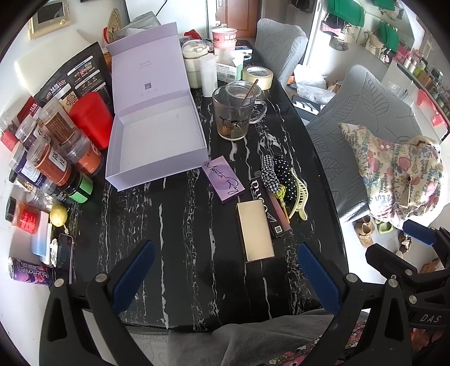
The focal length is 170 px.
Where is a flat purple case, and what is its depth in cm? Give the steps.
Pixel: (223, 180)
Edge pixels: (211, 186), (233, 172)
Span in pixels = sqrt((233 - 211)^2 + (186 - 172)^2) = 26 px
Physical span: about 5.3 cm
Depth = focal length * physical span / span in pixels = 170 * 5.3 / 26 = 34.7 cm
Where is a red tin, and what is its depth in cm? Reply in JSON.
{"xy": [91, 118], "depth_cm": 30.2}
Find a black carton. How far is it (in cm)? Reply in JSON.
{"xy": [267, 205], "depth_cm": 30.1}
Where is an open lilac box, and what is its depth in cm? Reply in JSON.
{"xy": [157, 141], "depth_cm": 39.7}
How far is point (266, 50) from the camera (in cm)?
62.8
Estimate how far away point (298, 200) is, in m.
0.311
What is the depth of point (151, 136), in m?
0.404
